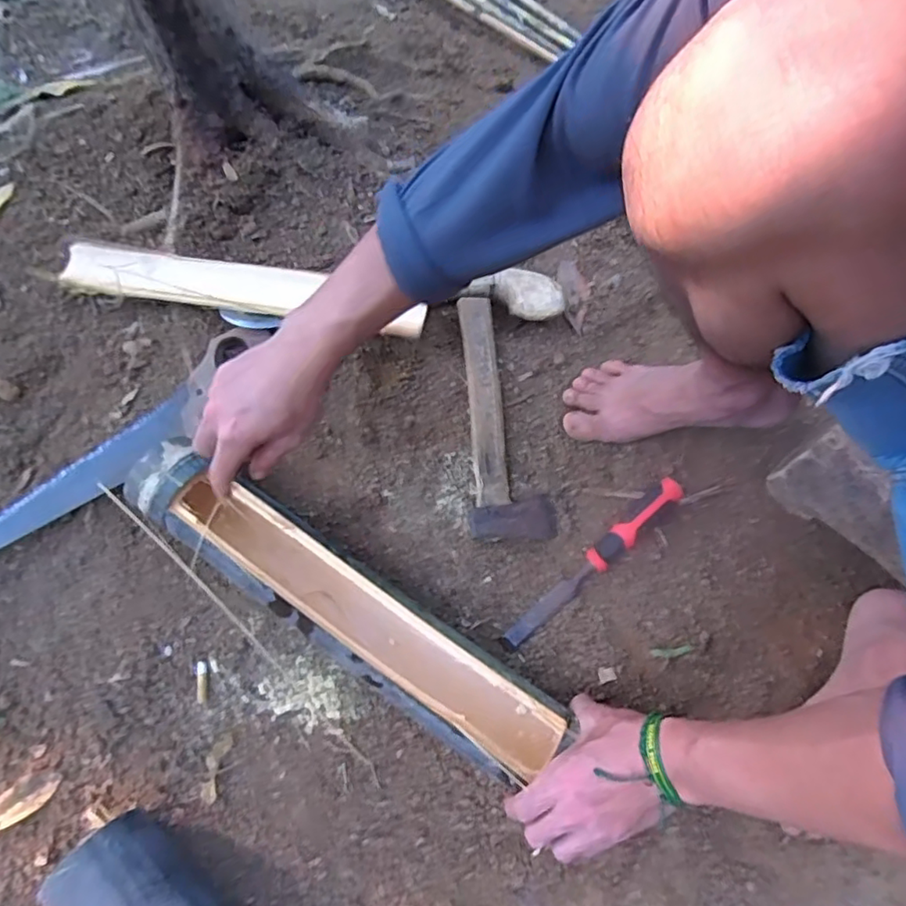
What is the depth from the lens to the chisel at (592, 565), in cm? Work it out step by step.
Opposite edges: (504, 646), (679, 483)
Real size across the view ~ 24.2 cm
Size in the image = sqrt((679 - 504)**2 + (646 - 483)**2) = 239 px
Focal length ~ 590 px
Depth = focal length * real size / size in the image = 590 * 24.2 / 239 = 59.7 cm
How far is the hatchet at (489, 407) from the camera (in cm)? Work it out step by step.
Opposite edges: (487, 296), (501, 541)
Real size across the view ~ 26.3 cm
Size in the image = sqrt((501 - 487)**2 + (541 - 296)**2) = 245 px
Depth = focal length * real size / size in the image = 590 * 26.3 / 245 = 63.3 cm
